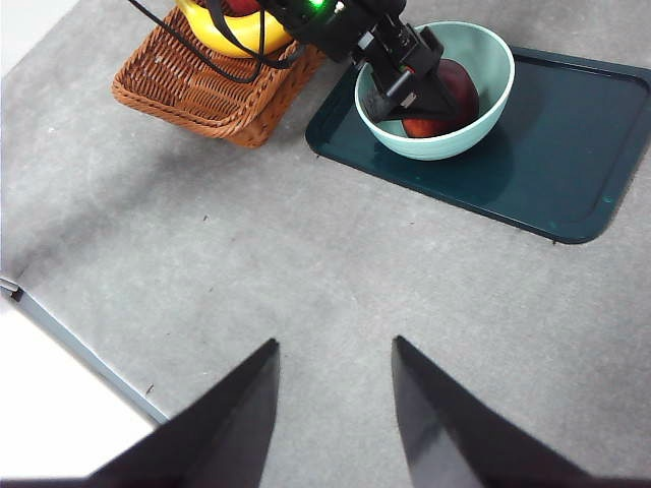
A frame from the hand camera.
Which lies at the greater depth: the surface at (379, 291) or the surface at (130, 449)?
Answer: The surface at (379, 291), I'd say.
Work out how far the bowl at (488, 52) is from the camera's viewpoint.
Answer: Somewhere near 35.7 cm.
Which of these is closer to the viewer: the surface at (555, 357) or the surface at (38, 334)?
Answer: It looks like the surface at (555, 357) is nearer.
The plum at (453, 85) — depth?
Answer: 34.2 cm or so.
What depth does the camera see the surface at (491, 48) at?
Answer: I'd say 35.2 cm.
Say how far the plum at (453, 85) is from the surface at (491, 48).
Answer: I'd say 4.6 cm.
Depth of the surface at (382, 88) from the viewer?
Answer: Close to 33.0 cm.
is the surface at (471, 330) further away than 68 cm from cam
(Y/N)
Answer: N.
